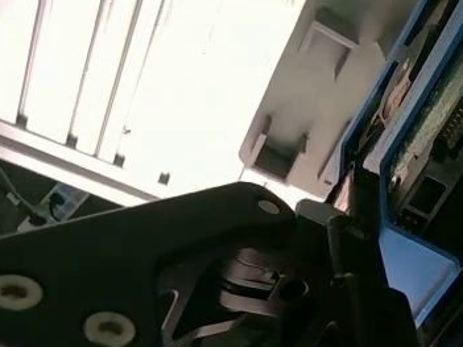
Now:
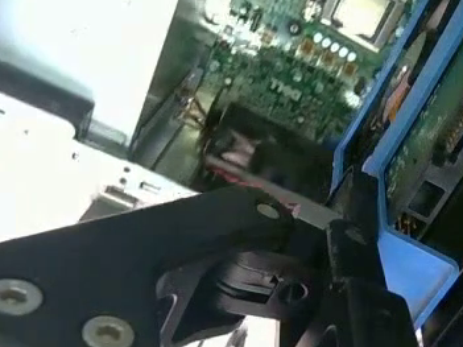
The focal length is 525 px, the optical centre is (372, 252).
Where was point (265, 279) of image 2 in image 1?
moved
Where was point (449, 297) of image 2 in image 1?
moved
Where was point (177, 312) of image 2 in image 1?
on the gripper
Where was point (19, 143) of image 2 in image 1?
out of view
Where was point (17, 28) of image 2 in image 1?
out of view
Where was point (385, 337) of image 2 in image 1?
on the gripper
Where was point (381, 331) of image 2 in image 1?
on the gripper
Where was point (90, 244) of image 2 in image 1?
on the gripper
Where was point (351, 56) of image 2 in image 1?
out of view
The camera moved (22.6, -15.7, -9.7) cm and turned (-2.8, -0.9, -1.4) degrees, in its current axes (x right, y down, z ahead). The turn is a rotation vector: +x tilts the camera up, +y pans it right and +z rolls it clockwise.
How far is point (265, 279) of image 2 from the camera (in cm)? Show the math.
Same point in image 1: it moved, so can't triangulate
Depth by eye ≈ 10.9 cm
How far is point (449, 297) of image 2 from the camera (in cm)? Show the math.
Same point in image 1: it moved, so can't triangulate
Depth by eye ≈ 14.1 cm
